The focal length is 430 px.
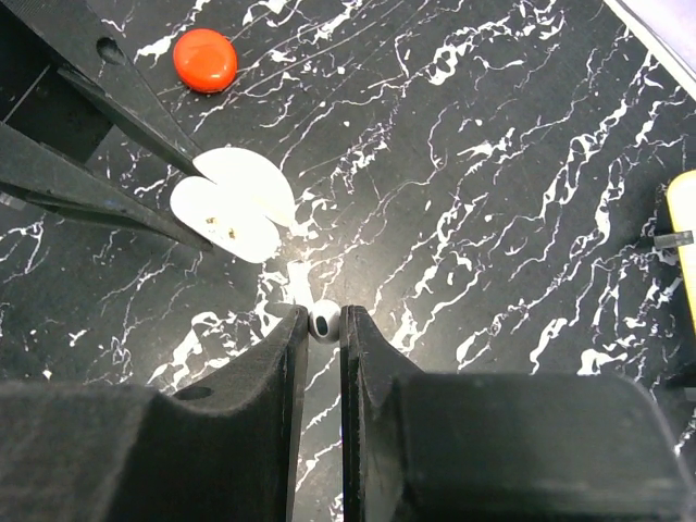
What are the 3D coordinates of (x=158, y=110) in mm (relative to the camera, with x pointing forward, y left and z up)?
(165, 74, 60)

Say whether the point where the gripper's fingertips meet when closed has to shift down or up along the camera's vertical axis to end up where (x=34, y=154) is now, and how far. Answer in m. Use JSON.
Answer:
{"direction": "up", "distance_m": 0.054}

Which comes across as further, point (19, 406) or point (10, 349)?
point (10, 349)

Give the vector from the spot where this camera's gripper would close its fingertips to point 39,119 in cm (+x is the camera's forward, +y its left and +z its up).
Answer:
(2.1, 11.6, 7.5)

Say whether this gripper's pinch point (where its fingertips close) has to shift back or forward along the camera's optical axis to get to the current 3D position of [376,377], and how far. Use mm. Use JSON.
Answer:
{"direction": "back", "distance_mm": 68}

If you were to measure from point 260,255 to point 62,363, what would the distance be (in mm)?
246

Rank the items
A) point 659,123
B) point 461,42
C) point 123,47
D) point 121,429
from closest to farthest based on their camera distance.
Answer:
point 121,429
point 123,47
point 461,42
point 659,123

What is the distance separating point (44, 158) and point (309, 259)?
0.768ft

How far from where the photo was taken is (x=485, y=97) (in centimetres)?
40.2

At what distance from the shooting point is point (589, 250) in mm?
413

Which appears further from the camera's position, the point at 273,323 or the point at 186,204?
the point at 273,323

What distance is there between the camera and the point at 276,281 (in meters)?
0.361

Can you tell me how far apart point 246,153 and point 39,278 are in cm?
26.1

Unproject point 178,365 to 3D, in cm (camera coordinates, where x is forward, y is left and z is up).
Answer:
(34.4, 13.7, -8.2)

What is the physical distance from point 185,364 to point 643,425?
35.6 centimetres

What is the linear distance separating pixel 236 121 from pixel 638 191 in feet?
1.297

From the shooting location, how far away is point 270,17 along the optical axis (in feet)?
1.217

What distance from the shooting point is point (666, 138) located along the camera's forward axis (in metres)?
0.435

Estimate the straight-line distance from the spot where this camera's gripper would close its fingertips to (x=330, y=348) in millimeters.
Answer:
223

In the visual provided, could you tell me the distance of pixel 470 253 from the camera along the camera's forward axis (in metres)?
0.391

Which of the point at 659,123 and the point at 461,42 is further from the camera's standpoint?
the point at 659,123

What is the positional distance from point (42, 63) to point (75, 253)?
213mm

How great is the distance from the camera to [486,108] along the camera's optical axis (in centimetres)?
40.2

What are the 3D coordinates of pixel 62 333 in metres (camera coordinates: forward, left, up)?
(0.331, 0.224, -0.053)

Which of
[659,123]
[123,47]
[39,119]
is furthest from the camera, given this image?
[659,123]

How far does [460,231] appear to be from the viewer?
391 mm

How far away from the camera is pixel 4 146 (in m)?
0.137
